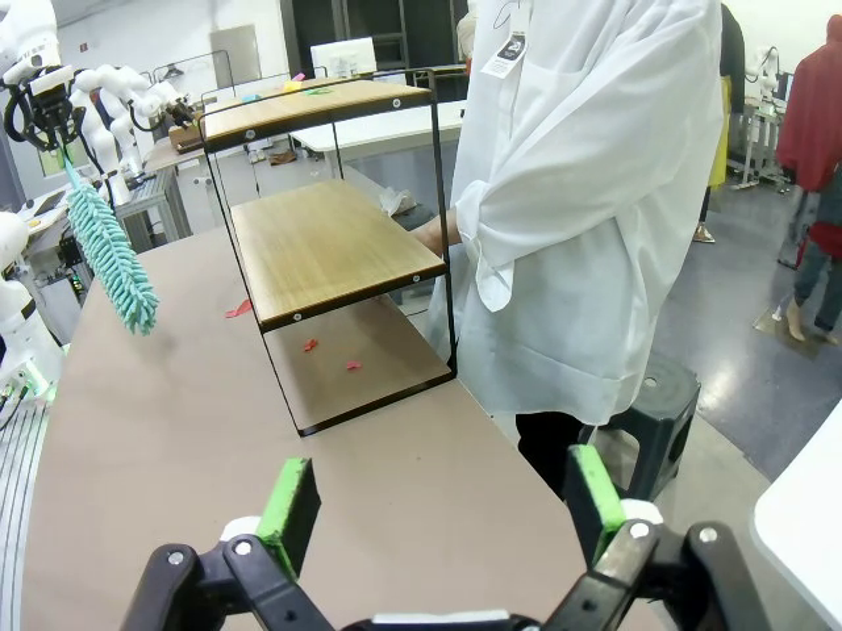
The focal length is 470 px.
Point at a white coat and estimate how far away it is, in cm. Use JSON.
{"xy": [586, 147], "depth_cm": 38.4}
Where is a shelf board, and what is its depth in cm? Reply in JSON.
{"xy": [322, 250], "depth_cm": 55.2}
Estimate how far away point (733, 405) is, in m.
1.49
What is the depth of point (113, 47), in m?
4.16
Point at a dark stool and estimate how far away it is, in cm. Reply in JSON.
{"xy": [659, 420], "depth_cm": 104.1}
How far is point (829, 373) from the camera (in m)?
1.51
